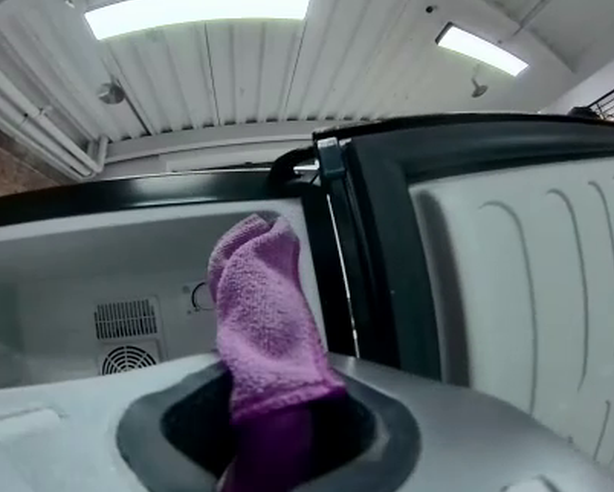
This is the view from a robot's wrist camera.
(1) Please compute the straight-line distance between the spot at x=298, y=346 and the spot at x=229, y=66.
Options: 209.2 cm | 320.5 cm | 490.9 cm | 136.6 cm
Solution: 209.2 cm
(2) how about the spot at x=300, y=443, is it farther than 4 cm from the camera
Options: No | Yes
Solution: Yes
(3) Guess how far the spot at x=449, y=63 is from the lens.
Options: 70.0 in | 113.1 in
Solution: 70.0 in
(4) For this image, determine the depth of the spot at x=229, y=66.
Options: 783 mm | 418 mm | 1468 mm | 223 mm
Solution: 1468 mm
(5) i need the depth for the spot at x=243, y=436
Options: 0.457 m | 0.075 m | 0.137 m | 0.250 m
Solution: 0.075 m
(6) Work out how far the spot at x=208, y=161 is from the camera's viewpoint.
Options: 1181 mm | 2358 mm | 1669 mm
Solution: 2358 mm
